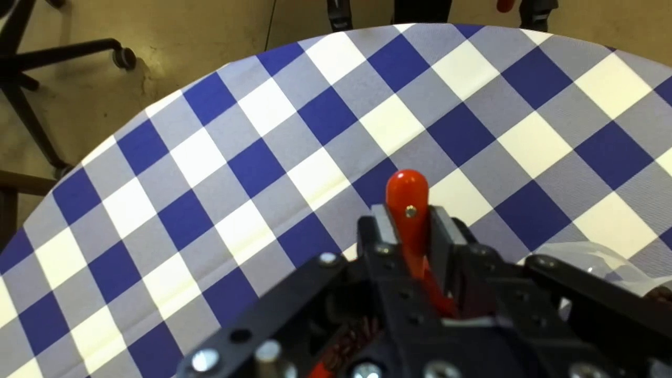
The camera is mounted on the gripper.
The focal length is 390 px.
Q: Identify the one closer to the camera: the spoon at (408, 205) or the jug at (593, 257). Return JSON.
A: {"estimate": "spoon"}
Q: What's the z-distance of the point at (431, 140) from the camera in centimetres? Return JSON.
A: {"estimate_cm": 33.4}
Q: depth from camera for the point at (461, 354)
(in centimetres) Return JSON.
A: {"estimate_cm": 7.5}
